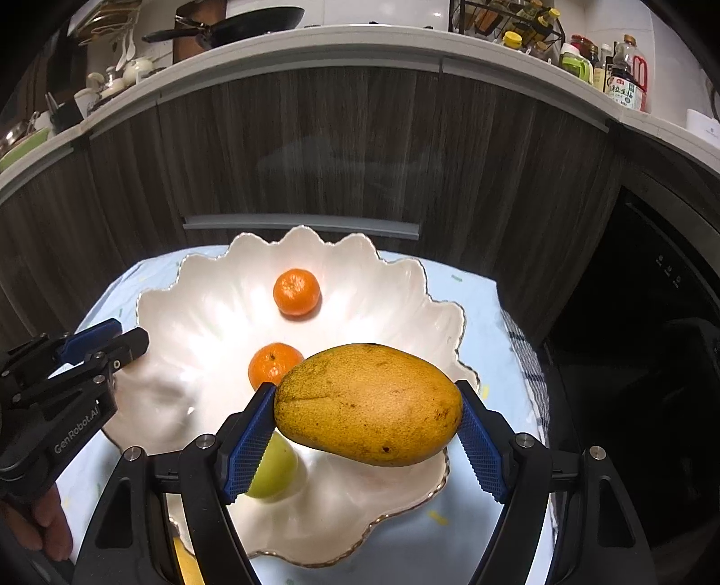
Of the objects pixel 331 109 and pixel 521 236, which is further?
pixel 521 236

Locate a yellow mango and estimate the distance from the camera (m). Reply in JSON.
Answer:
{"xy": [368, 404], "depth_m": 0.090}

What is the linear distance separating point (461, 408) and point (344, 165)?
48.4 cm

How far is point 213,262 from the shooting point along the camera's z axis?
25.1 centimetres

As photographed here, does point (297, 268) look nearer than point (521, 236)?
Yes

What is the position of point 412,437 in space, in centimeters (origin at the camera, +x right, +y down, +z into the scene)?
(1.6, 4.2, 8.5)

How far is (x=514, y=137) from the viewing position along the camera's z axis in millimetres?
368

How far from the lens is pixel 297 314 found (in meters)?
0.26

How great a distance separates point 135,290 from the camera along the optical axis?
29.5 centimetres

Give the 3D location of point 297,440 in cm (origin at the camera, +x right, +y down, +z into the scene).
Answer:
(-2.5, 5.0, 9.7)

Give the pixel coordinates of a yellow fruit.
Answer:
(182,563)

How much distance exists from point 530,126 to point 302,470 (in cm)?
58.0

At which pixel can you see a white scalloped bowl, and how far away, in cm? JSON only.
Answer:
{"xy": [189, 288], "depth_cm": 23.6}

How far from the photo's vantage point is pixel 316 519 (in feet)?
0.42

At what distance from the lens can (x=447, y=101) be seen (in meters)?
0.35

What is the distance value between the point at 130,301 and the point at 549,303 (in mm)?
859

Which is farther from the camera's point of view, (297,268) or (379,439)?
(297,268)

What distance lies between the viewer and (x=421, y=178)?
46.2cm

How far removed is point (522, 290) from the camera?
60.3cm

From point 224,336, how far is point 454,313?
0.21 metres
